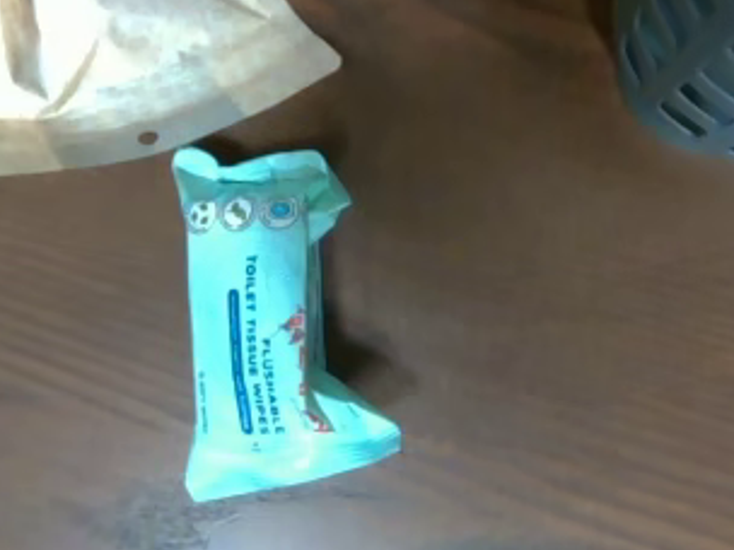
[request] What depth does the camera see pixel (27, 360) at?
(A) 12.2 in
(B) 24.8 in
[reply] (A)
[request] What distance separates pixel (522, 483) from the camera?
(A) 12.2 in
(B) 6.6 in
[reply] (A)
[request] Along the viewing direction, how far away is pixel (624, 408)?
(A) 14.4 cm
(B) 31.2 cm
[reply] (B)
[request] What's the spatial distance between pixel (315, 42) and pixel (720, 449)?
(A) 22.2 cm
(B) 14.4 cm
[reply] (A)
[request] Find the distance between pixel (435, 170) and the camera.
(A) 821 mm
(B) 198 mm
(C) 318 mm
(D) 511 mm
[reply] (C)
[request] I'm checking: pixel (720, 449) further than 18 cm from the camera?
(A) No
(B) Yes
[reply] (B)
